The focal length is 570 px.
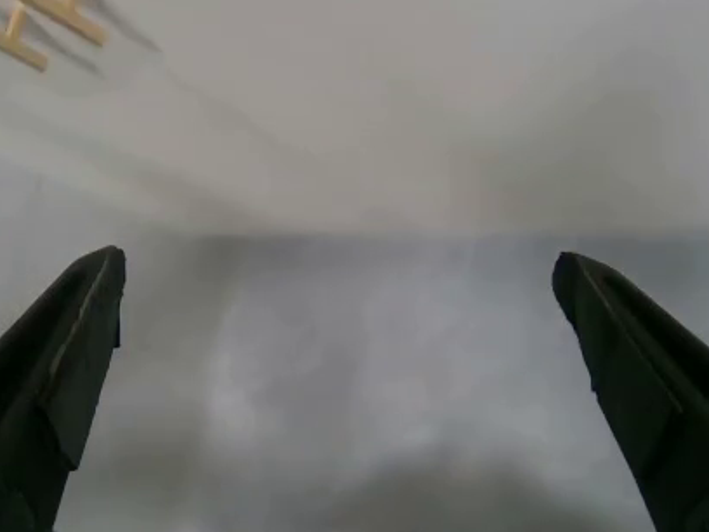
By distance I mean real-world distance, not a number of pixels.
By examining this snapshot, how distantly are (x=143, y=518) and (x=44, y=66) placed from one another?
0.777 metres

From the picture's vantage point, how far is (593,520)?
24.38 inches

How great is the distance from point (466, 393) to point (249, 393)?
16.00 inches

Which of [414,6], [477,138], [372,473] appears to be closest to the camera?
[414,6]

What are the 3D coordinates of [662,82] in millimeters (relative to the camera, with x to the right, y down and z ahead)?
(162, -97, 318)

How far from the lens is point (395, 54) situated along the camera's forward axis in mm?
332

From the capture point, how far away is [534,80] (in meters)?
0.336

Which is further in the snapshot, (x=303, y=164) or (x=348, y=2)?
(x=303, y=164)

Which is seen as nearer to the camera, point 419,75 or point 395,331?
point 419,75

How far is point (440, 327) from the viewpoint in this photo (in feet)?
2.589

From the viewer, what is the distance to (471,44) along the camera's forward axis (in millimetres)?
313

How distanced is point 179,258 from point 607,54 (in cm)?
77.2

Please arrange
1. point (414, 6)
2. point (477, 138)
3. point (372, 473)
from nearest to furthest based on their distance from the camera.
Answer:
point (414, 6)
point (477, 138)
point (372, 473)

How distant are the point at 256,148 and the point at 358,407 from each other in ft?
1.519

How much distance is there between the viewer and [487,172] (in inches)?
18.65

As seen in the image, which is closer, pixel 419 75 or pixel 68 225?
pixel 419 75

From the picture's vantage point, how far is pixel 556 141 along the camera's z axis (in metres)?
0.402

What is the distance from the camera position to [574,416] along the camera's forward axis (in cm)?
66.0

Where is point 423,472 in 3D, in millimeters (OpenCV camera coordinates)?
(88, 269, 746)

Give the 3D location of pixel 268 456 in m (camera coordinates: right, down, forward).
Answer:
(-0.142, 0.313, 0.918)

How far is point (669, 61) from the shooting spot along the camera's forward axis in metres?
0.301

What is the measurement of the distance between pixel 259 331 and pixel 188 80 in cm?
64.6

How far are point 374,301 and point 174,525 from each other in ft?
1.783
